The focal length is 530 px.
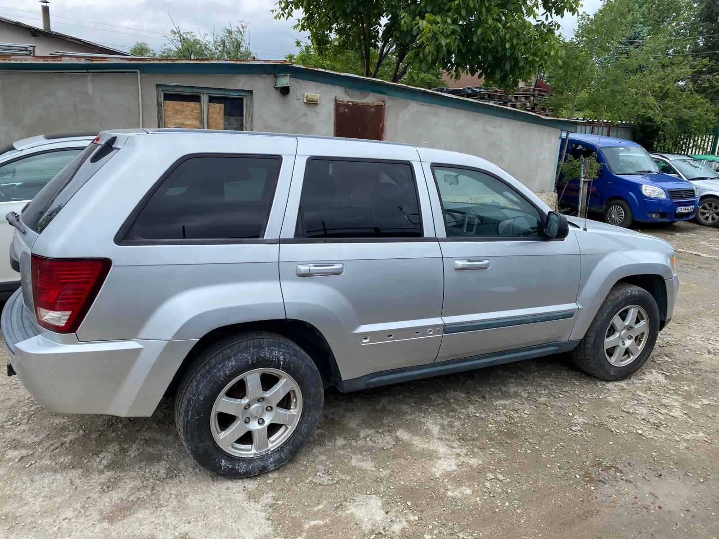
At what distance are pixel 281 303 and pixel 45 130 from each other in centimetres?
724

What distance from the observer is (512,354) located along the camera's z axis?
3.85 m

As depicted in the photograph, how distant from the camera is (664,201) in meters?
11.4

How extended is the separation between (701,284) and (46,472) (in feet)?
27.7

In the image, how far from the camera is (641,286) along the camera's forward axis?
461 centimetres

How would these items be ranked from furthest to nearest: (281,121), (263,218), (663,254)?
(281,121)
(663,254)
(263,218)

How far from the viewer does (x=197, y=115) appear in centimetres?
863

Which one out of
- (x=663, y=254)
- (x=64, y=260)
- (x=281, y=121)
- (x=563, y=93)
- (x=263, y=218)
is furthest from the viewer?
(x=563, y=93)

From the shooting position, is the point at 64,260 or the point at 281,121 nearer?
the point at 64,260

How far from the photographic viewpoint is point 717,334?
18.5 ft

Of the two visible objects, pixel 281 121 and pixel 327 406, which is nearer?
pixel 327 406

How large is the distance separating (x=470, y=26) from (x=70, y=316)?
34.1 ft

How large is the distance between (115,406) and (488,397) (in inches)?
103

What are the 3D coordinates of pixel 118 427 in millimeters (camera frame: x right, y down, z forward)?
(-1526, 1002, 3377)

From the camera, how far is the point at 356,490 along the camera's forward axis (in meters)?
2.92

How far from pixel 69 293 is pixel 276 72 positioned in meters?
7.16

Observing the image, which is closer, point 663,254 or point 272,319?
point 272,319

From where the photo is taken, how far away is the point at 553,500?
291 cm

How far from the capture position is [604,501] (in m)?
2.92

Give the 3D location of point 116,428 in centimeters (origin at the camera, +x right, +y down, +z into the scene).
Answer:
(-154, 100, 337)

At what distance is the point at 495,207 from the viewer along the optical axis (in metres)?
3.74

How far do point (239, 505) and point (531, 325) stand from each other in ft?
7.43

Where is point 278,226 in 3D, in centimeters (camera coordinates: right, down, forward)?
(-44, -23, 287)
